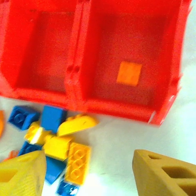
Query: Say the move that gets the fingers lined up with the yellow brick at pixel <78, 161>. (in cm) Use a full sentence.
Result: Lining the jaws up with the yellow brick at pixel <78, 161> requires a translation of 1.5cm left and 13.2cm down.
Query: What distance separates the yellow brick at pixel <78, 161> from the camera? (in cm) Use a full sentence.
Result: Relative to the camera, the yellow brick at pixel <78, 161> sits at a depth of 25.7cm.
